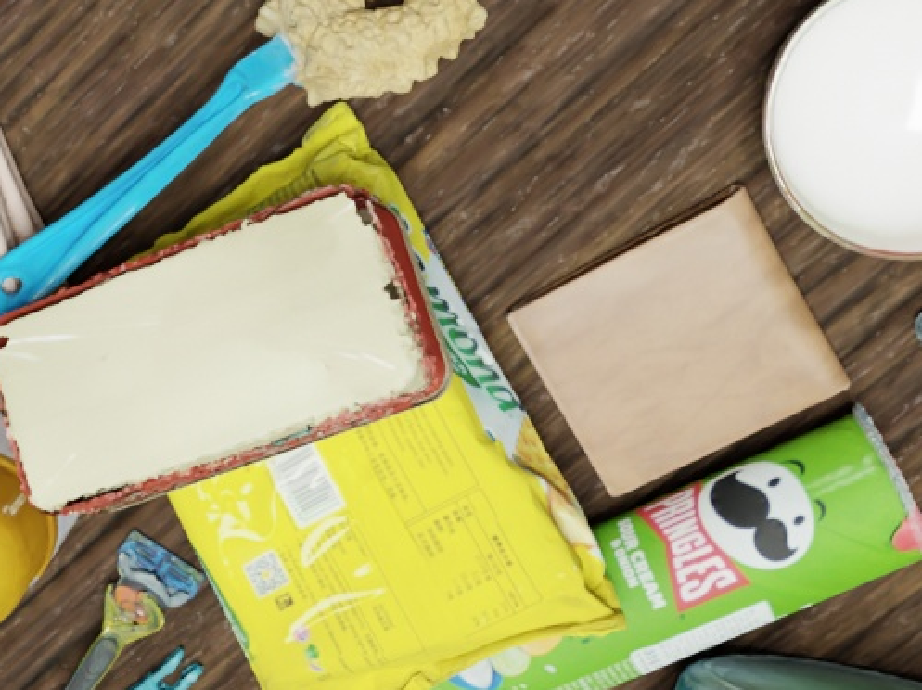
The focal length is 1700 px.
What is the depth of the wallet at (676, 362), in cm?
74.2
